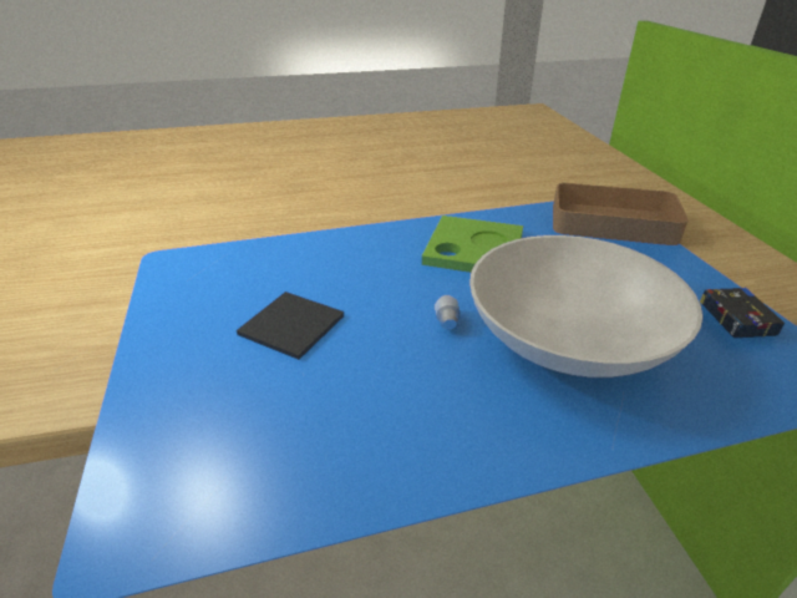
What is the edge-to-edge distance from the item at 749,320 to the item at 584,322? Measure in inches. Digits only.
2
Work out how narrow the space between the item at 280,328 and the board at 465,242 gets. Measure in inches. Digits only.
5
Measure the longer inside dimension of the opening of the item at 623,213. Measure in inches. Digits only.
5
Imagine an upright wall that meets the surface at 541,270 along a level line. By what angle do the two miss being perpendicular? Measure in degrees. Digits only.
46
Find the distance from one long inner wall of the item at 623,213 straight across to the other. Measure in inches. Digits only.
3
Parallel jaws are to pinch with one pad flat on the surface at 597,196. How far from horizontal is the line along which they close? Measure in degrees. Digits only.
0
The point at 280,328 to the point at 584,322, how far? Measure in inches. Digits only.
11
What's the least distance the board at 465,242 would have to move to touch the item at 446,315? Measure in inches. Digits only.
3
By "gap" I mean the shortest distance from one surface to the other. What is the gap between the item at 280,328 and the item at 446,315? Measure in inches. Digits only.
3
